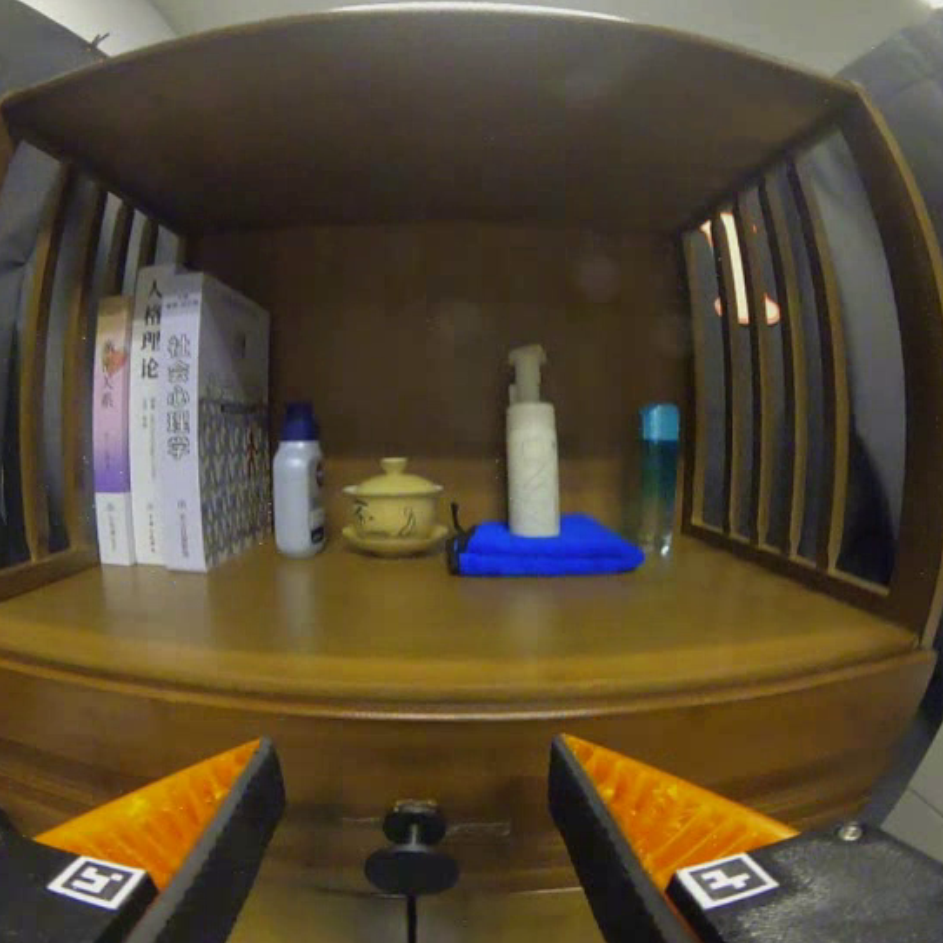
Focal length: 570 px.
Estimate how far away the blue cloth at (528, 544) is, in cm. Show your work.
True size: about 12.1 cm
Endpoints: (465, 544), (630, 544)
Size in the image = 630 - 465 = 165 px
Distance = focal length * true size / size in the image = 570 * 12.1 / 165 = 41.8 cm
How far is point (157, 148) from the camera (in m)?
0.313
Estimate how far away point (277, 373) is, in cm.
54.9
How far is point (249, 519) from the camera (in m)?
0.493
